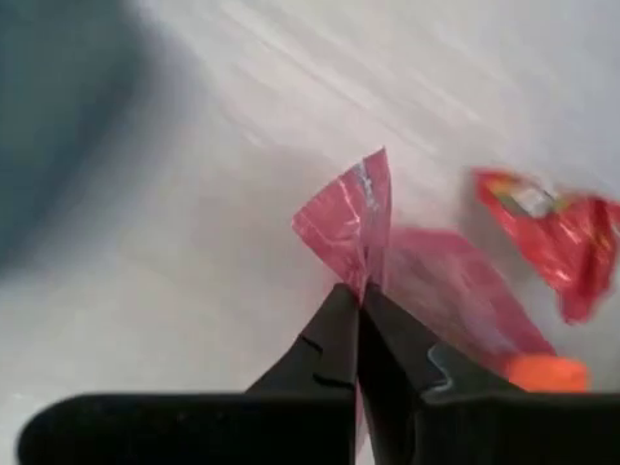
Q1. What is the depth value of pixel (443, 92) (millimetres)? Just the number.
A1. 187

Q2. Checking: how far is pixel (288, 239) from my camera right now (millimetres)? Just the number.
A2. 191

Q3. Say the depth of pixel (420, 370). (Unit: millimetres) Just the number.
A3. 63

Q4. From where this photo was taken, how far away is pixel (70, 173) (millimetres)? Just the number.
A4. 174

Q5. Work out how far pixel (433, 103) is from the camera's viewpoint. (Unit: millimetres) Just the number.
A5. 187

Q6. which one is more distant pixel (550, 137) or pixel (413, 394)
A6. pixel (550, 137)

